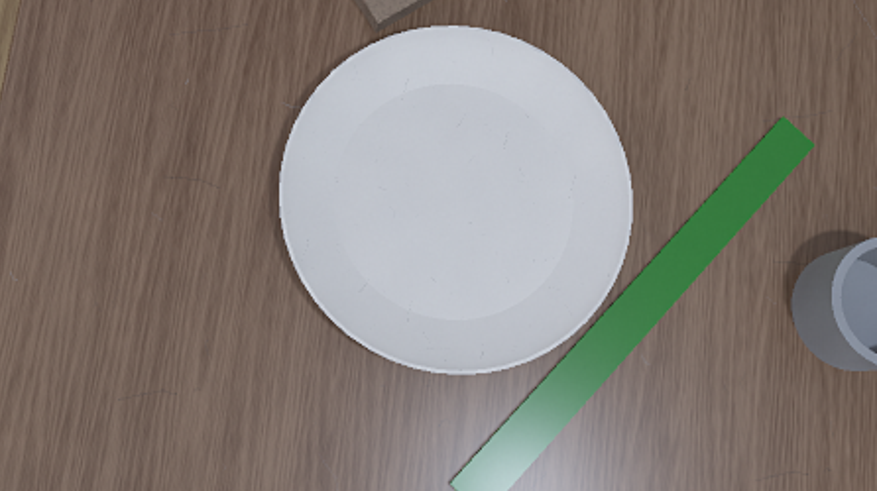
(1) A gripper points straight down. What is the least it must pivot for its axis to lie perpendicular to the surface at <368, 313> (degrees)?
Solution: About 22°
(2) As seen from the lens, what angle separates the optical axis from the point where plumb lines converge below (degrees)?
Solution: About 12°
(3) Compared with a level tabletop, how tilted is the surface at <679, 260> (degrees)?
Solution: About 0°
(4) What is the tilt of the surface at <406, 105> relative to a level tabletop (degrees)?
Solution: About 0°
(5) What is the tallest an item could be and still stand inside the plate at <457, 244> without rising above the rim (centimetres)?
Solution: About 1.3 cm
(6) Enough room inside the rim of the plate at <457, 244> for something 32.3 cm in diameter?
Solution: No
